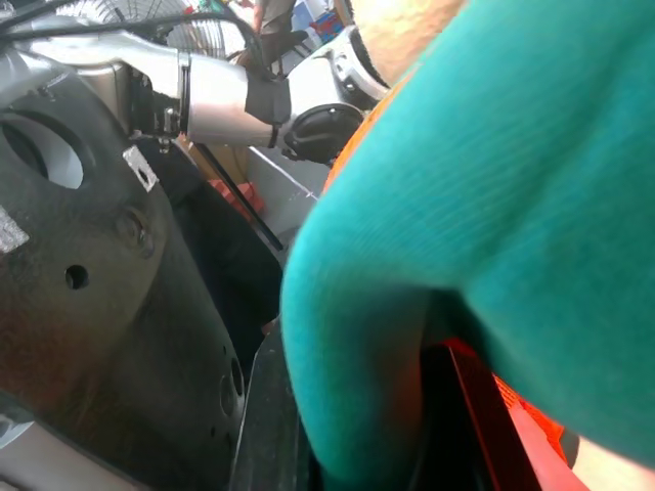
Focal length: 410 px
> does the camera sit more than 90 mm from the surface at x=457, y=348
Nope.
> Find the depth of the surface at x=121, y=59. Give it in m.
Along the camera's viewing axis, the surface at x=121, y=59 is 0.27 m out.
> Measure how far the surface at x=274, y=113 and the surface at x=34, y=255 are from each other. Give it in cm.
As the crow flies, the surface at x=274, y=113 to the surface at x=34, y=255 is 21 cm.
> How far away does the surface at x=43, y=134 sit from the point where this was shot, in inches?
Relative to the camera, the surface at x=43, y=134 sits at a depth of 7 in.
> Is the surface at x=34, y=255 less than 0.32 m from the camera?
Yep.
